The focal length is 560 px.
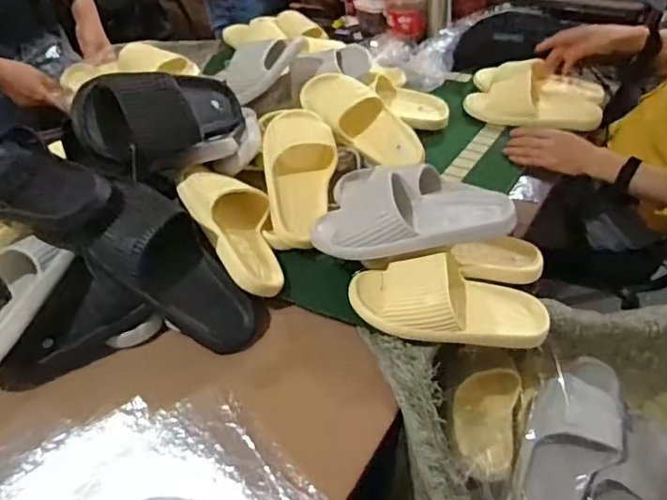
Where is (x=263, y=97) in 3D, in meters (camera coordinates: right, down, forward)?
(-0.124, -0.279, 1.091)

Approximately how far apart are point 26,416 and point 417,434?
45.3 cm

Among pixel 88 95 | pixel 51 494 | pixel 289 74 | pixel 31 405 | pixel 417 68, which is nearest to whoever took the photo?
pixel 51 494

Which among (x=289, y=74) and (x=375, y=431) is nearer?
(x=375, y=431)

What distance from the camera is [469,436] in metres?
0.75

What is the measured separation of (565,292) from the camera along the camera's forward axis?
1.22 meters

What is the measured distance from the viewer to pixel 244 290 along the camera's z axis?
29.77 inches

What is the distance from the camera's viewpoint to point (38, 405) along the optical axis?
685 millimetres

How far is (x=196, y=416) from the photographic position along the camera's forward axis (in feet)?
2.00

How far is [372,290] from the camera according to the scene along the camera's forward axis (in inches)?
28.86

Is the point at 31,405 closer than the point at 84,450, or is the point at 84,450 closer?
the point at 84,450

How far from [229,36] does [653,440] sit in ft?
4.62

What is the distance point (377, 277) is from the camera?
74.8 cm

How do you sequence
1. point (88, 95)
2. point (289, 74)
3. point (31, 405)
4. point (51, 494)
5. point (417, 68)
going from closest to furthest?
point (51, 494) < point (31, 405) < point (88, 95) < point (289, 74) < point (417, 68)

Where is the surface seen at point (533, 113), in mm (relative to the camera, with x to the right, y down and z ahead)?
(404, -271, 1109)

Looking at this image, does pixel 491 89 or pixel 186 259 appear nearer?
pixel 186 259

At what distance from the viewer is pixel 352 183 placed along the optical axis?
0.90 meters

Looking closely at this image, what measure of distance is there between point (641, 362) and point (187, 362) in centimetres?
65.6

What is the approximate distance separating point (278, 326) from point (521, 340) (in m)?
0.33

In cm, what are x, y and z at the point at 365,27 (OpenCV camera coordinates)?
(10.2, -63.2, 167.4)

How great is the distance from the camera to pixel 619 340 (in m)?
0.77

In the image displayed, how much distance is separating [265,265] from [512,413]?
16.45 inches

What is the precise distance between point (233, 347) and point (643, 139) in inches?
35.37
